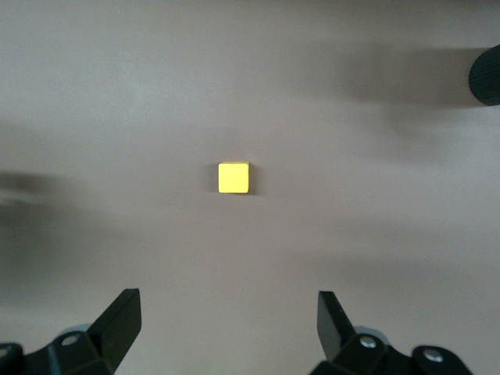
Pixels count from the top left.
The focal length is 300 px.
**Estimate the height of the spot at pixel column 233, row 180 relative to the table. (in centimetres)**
4.4 centimeters

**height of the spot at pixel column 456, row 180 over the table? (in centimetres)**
0.0 centimeters

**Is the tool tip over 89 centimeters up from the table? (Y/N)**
N

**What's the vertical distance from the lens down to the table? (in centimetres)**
55.0 centimeters

